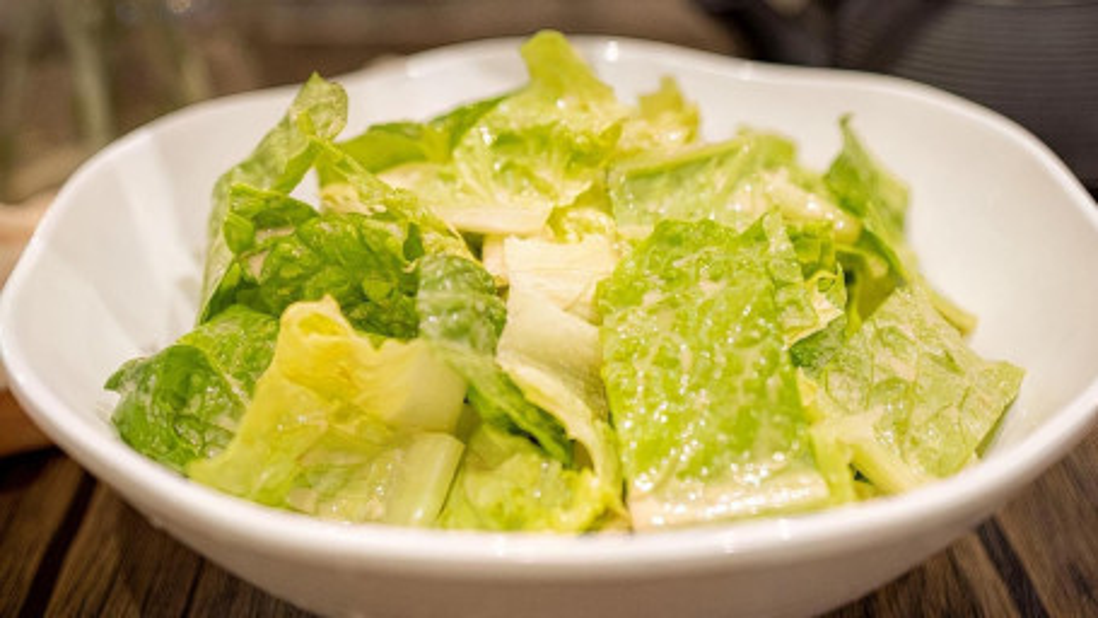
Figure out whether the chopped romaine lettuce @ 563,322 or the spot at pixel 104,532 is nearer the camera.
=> The chopped romaine lettuce @ 563,322
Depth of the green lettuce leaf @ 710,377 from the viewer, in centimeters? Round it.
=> 26 cm
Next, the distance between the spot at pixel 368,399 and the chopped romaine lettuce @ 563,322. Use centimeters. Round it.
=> 4 cm
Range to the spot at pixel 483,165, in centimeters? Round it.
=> 33 cm
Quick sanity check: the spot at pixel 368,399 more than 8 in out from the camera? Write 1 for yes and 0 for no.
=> 1
